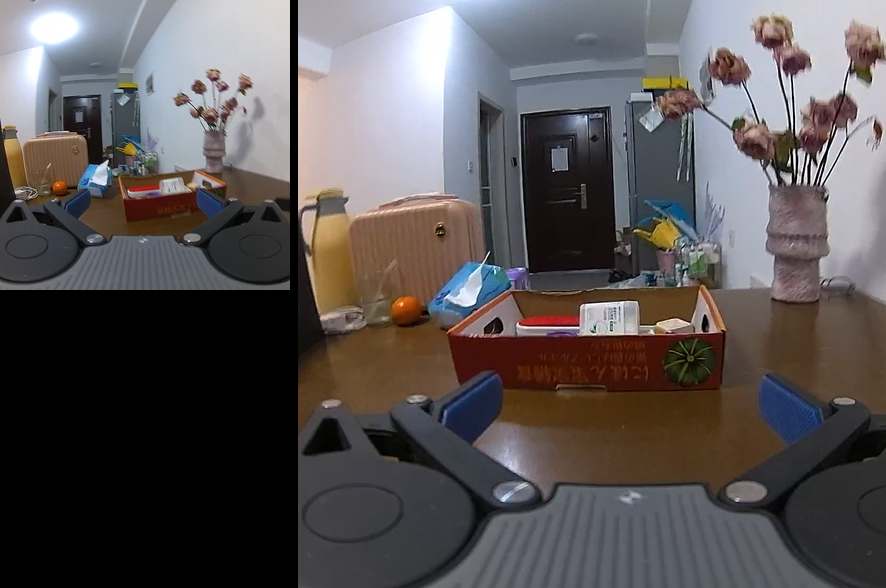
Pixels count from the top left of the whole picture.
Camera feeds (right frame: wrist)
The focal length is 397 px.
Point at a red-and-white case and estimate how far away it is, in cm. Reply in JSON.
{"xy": [548, 323], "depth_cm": 60.2}
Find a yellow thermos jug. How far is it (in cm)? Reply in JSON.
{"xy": [330, 255], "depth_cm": 73.8}
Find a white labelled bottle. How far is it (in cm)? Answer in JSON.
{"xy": [610, 317], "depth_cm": 54.8}
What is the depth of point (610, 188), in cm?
494.0
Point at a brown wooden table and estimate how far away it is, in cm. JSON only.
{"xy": [817, 356], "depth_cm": 50.1}
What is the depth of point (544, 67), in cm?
436.7
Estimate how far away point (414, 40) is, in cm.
248.4
